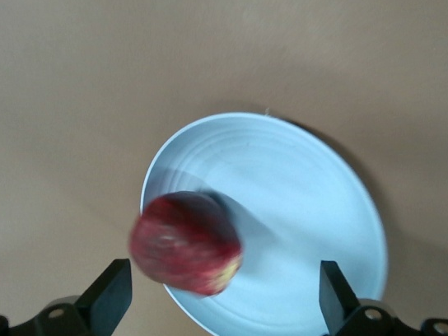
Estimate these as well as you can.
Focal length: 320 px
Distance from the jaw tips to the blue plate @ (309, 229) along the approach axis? 7.4 centimeters
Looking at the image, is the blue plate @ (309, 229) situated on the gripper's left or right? right
